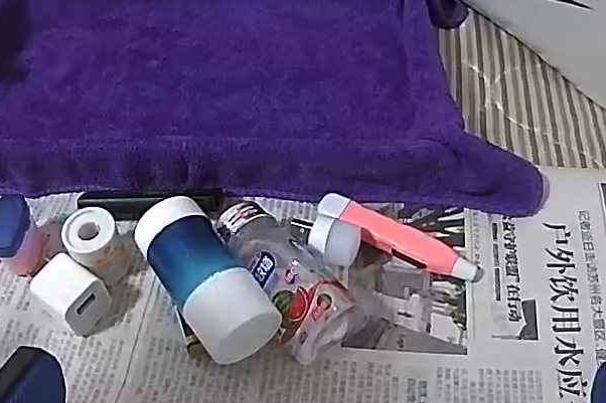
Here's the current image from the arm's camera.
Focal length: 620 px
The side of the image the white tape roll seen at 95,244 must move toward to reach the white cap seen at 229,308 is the right.
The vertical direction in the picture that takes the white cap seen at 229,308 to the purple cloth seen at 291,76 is up.
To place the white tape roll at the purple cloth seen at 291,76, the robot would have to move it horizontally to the right in the image.
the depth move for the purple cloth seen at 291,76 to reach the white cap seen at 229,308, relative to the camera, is closer
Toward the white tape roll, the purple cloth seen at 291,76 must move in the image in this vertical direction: down.
